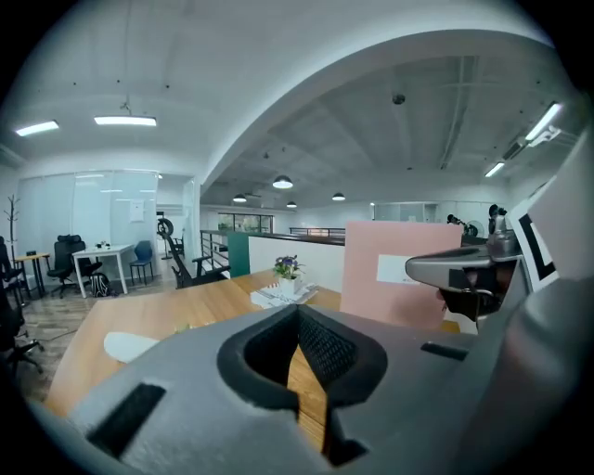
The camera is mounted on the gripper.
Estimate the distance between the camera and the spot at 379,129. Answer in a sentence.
Along the camera's viewing axis, the spot at 379,129 is 8.6 feet out.
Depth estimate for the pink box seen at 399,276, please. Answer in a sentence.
The camera's distance to the pink box seen at 399,276 comes out to 0.8 feet.
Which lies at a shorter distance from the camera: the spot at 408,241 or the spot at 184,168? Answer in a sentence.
For the spot at 408,241 versus the spot at 184,168, closer to the camera is the spot at 408,241.
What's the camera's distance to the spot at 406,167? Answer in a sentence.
The spot at 406,167 is at a depth of 13.3 feet.
